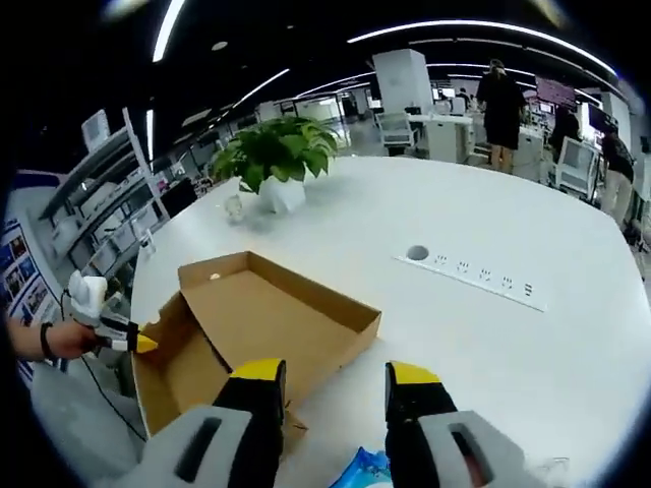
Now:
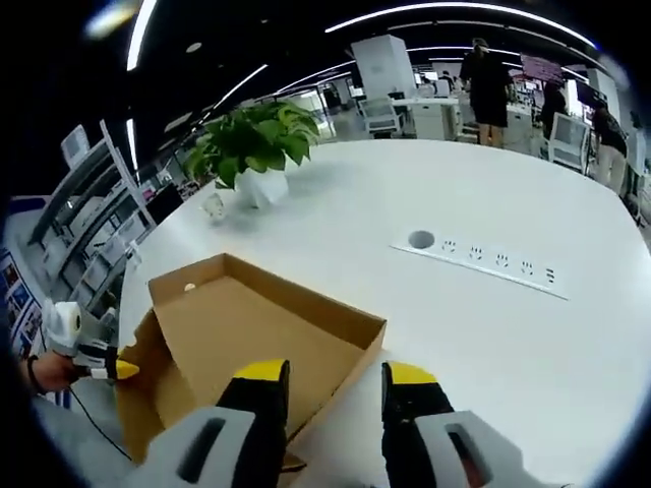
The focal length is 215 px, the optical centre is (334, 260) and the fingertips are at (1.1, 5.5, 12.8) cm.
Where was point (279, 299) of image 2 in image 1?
[295, 290]
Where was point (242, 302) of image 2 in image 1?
[260, 292]
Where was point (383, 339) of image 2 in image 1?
[378, 328]
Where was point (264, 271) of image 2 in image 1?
[285, 267]
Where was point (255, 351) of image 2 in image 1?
[268, 335]
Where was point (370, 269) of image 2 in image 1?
[373, 274]
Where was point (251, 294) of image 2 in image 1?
[268, 286]
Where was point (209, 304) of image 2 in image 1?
[231, 292]
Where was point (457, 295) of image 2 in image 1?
[442, 300]
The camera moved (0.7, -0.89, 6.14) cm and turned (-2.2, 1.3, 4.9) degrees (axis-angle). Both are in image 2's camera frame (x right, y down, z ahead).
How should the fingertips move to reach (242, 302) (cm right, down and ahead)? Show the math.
Match in image 1: (260, 292)
Lens distortion: too large to triangulate
Depth by eye: about 27.7 cm
Right of the camera: about -12.8 cm
Down from the camera: about 5.8 cm
Offset = (right, down, depth) - fingertips = (-12.8, 5.8, 27.7) - (1.1, 5.5, 12.8) = (-13.9, 0.3, 14.9) cm
Between the fingers? no
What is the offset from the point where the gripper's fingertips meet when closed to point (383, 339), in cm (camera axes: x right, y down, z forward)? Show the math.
Match in image 1: (378, 328)
Lens distortion: too large to triangulate
Depth by eye: about 19.3 cm
Right of the camera: about 4.7 cm
Down from the camera: about 7.5 cm
Offset = (right, down, depth) - fingertips = (4.7, 7.5, 19.3) - (1.1, 5.5, 12.8) = (3.6, 2.0, 6.5) cm
Between the fingers? no
